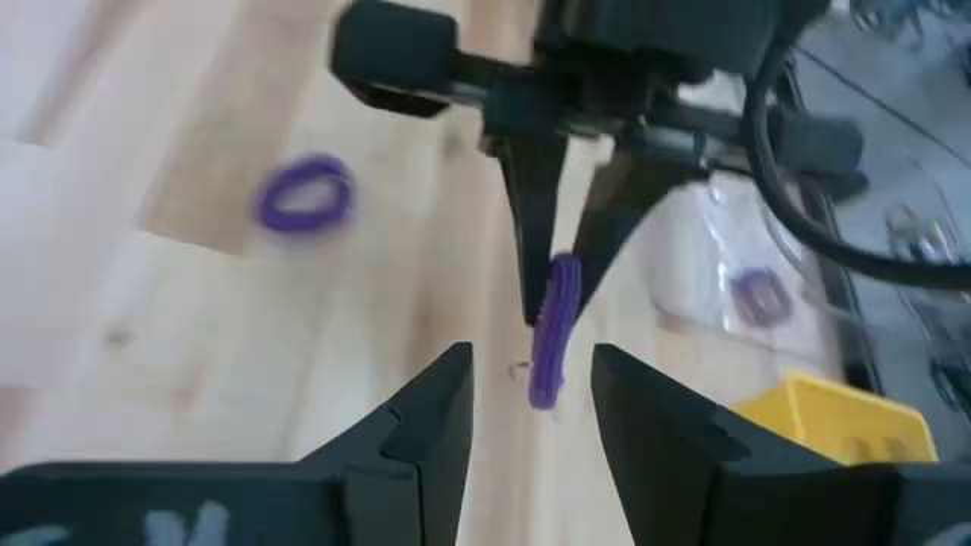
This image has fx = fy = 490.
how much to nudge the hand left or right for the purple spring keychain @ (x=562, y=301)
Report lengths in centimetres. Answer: right: 1.6 centimetres
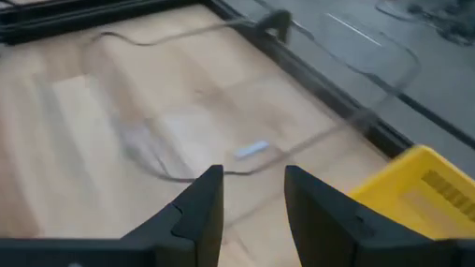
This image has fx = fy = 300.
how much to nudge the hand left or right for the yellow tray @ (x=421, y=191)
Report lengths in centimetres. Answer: right: 16.1 centimetres
